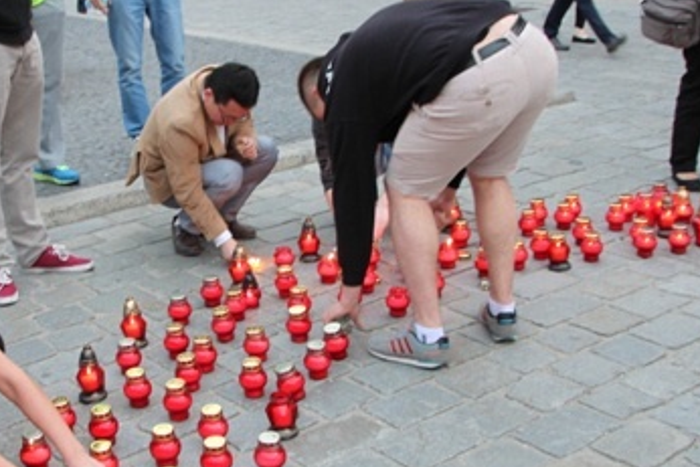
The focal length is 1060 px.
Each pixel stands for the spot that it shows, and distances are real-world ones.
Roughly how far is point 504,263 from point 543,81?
798 millimetres

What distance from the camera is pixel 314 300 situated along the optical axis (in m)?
5.15

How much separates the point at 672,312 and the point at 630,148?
2730 mm

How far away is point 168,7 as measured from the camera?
7271mm

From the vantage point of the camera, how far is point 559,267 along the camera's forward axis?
17.6 feet

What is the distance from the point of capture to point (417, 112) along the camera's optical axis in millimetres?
4095

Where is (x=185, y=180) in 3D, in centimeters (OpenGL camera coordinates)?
(-84, 27, -533)

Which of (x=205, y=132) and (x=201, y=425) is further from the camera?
(x=205, y=132)

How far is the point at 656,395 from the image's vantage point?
4.07m

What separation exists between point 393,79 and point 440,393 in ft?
4.00

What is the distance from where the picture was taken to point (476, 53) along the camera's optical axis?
13.2 ft

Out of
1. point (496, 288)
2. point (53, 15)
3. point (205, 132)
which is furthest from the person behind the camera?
point (53, 15)

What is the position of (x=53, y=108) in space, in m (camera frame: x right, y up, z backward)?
(-1.93, 0.82, -6.78)

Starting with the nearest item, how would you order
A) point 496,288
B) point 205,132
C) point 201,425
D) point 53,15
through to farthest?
point 201,425 < point 496,288 < point 205,132 < point 53,15

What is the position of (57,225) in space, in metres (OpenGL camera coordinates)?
(-1.78, 0.05, -6.35)

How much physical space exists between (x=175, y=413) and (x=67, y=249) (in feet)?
7.18

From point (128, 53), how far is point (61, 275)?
87.8 inches

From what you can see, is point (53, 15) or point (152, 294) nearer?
point (152, 294)

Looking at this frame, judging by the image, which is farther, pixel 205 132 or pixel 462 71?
pixel 205 132

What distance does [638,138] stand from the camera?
7.59 m

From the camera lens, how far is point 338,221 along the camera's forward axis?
4.26 meters

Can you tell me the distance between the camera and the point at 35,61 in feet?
17.3

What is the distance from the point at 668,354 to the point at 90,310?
8.62ft
